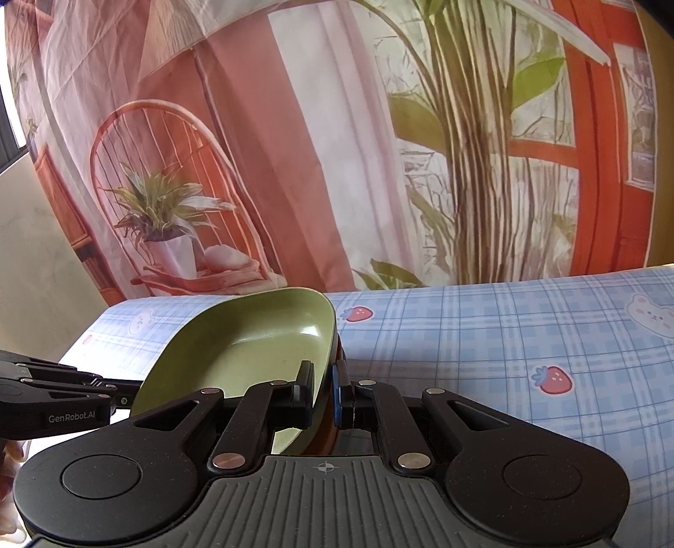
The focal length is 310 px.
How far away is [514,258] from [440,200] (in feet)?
0.364

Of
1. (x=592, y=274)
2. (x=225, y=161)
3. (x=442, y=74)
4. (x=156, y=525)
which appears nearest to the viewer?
(x=156, y=525)

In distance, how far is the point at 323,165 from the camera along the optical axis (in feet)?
1.115

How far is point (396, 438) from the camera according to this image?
0.212 feet

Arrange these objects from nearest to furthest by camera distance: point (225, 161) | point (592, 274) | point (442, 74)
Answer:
point (442, 74)
point (592, 274)
point (225, 161)

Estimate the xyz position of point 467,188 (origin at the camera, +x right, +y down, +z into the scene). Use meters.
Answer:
(0.150, -0.110, 0.289)

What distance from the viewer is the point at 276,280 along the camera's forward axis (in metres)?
0.493

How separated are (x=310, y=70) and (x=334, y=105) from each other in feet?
0.155

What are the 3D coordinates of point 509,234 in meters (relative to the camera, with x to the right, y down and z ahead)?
(0.207, -0.067, 0.300)

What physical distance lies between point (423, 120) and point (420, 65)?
5.8cm

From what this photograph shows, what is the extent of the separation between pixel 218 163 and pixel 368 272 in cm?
24.8

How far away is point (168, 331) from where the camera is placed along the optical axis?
36.9cm

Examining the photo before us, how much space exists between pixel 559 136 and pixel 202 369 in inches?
14.69

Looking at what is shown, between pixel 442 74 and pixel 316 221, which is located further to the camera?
pixel 316 221

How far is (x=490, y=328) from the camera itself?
0.746 ft

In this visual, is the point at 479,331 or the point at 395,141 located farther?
the point at 395,141

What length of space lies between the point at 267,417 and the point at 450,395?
53 millimetres

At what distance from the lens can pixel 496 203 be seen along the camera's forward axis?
0.288 meters

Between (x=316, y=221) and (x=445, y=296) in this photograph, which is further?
(x=316, y=221)

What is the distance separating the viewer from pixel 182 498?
0.141 feet

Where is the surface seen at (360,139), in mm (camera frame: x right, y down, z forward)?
(40, -164, 304)

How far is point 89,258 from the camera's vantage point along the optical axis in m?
0.713

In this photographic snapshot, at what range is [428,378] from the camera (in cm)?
21.2
